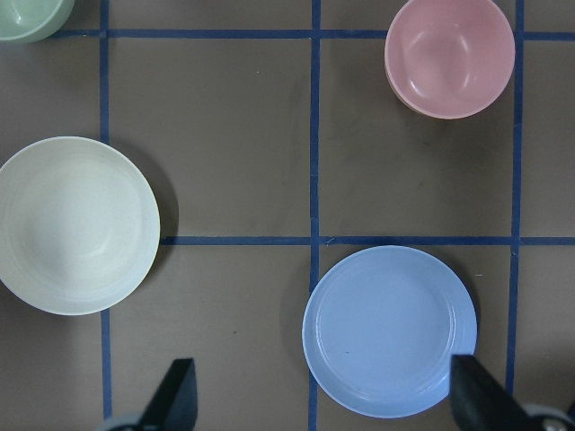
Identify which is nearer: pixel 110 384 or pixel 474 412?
pixel 474 412

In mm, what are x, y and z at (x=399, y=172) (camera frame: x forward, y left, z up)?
(492, -129, 50)

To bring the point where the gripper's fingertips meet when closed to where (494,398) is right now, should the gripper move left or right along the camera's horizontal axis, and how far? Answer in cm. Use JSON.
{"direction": "right", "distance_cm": 4.6}

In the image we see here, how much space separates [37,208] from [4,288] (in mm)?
106

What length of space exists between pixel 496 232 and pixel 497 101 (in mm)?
154

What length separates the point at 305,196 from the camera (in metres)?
0.492

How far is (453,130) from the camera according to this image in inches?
19.28

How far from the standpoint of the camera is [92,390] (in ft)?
1.637

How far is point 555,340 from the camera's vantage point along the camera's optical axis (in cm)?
50.3

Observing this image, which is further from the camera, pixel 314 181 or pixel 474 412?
pixel 314 181

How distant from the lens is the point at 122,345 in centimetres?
49.7

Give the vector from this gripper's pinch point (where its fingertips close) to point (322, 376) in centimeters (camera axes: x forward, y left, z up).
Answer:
(32.4, -2.6, -12.9)

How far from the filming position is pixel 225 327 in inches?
19.58

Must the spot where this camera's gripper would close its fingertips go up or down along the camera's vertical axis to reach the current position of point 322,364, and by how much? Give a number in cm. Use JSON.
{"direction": "down", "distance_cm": 11.6}

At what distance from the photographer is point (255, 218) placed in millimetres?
492

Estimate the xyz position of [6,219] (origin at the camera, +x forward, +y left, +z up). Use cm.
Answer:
(47.3, 32.2, -0.5)

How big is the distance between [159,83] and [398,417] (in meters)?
0.476

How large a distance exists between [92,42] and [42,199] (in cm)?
19.0

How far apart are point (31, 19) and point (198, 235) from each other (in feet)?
1.030

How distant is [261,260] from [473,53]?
1.107ft

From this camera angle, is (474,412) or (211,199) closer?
(474,412)

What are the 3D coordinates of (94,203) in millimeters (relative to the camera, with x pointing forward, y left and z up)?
(482, 224, 14)

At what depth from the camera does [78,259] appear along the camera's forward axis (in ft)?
1.588

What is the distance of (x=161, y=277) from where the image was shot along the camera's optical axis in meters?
0.493

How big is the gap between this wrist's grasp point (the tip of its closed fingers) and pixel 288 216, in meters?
0.337
